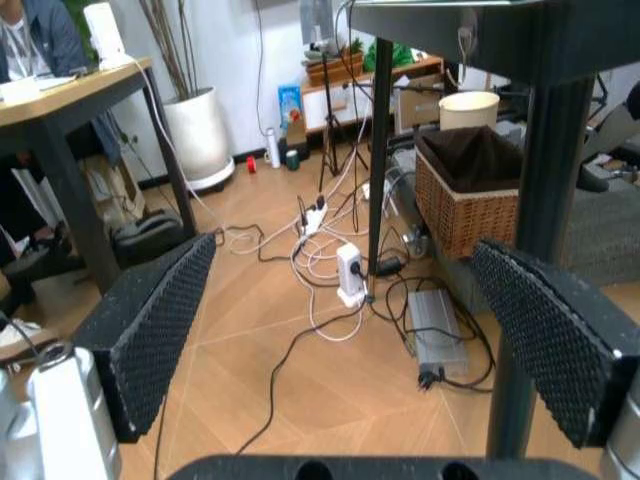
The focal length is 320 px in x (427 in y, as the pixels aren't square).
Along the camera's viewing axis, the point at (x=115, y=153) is 1751 millimetres out.
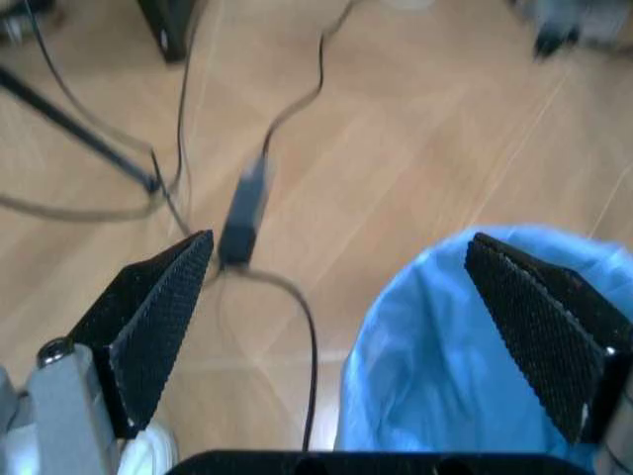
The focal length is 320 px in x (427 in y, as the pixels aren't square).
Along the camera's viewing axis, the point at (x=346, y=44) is 777 millimetres out.
